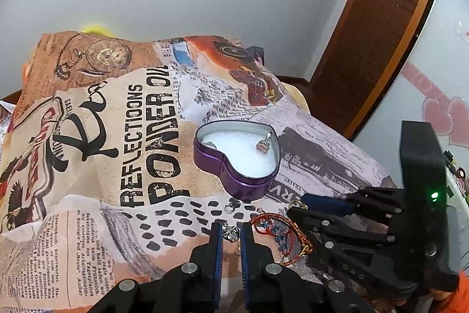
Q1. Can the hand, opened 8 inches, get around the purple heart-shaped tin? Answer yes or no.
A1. yes

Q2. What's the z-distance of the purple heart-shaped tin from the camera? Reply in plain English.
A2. It's about 7.7 inches away.

